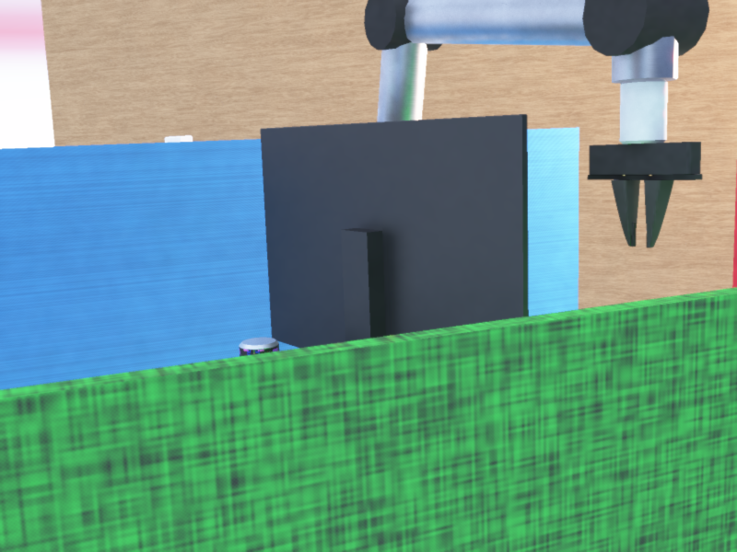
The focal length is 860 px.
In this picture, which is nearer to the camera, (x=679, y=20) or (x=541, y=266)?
(x=679, y=20)

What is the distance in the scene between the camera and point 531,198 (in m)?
1.83

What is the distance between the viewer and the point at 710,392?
2.251 ft

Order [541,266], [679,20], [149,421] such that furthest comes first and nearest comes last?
[541,266]
[679,20]
[149,421]

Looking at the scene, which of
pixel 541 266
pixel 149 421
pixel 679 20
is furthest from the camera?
pixel 541 266

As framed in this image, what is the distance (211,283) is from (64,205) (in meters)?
0.29

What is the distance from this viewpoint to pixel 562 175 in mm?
1859

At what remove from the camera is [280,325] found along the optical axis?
52.15 inches

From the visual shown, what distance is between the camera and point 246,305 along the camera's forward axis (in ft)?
5.27

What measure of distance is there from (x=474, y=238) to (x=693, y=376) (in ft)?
1.11

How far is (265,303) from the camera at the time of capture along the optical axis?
63.83 inches

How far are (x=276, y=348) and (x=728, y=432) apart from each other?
60.7 cm

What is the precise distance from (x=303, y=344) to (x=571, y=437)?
0.69 metres

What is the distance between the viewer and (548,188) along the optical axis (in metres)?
1.85

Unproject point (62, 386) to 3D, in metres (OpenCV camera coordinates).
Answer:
(-0.173, 0.063, 0.488)

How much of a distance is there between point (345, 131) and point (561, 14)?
0.31 metres

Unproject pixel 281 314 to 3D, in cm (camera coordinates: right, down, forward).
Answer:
(-13.3, 5.8, 131.8)

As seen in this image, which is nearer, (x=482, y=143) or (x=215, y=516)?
(x=215, y=516)

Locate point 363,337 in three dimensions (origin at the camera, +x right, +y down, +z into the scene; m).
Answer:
(-0.007, 0.079, 1.110)

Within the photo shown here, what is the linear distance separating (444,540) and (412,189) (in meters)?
0.52

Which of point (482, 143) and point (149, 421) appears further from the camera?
point (482, 143)

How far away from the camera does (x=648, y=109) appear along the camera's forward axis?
3.015 feet

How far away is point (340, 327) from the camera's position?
119.6 cm
